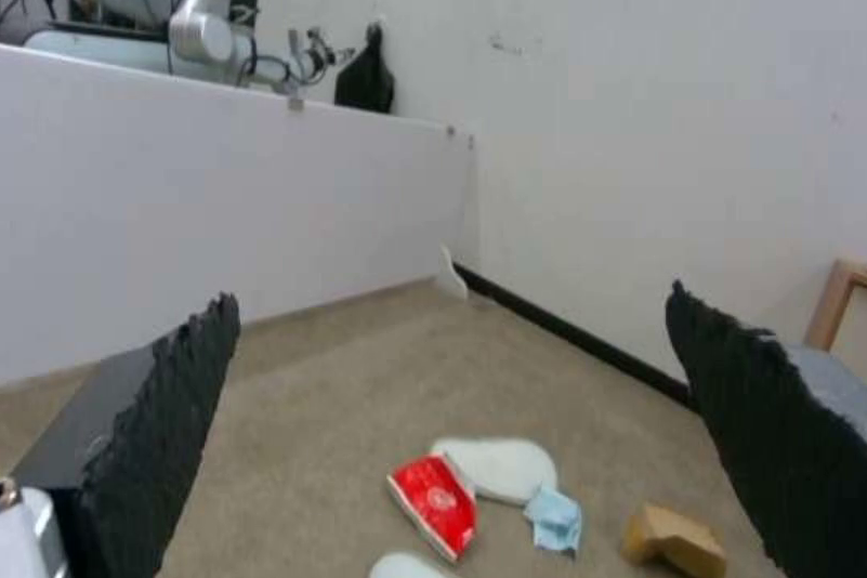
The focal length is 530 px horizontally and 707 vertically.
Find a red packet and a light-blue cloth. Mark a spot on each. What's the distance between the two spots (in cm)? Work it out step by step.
Red packet: pixel (432, 493), depth ≈ 87.6 cm
Light-blue cloth: pixel (554, 514), depth ≈ 92.7 cm
Offset in the image plane ≈ 22.1 cm
Depth offset = 92.7 - 87.6 = 5.1 cm
Straight-line distance = sqrt(offset in the image plane^2 + depth offset^2) = sqrt(22.1^2 + 5.1^2) = 22.7 cm
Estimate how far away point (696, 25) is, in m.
1.474
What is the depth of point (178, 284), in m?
1.047
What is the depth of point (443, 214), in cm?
181.8
